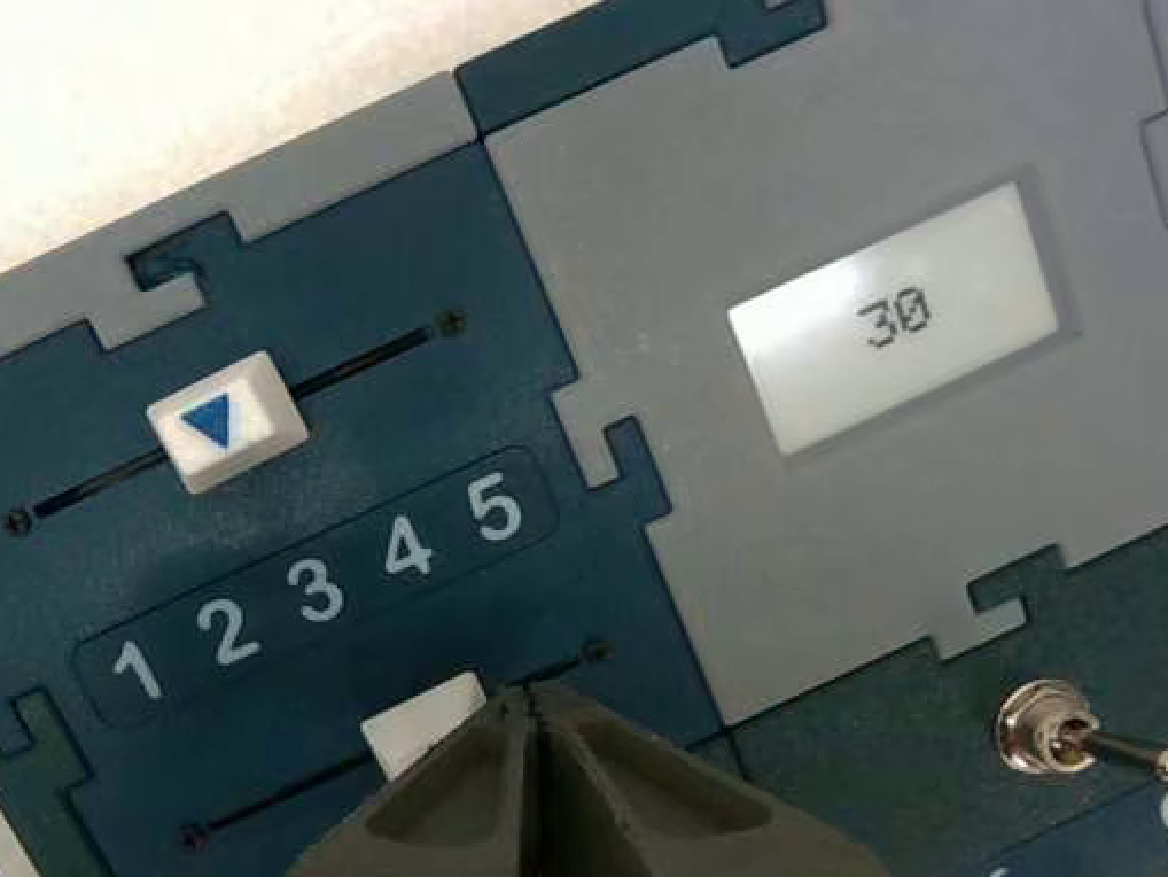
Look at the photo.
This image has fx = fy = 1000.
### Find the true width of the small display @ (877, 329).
24 mm.

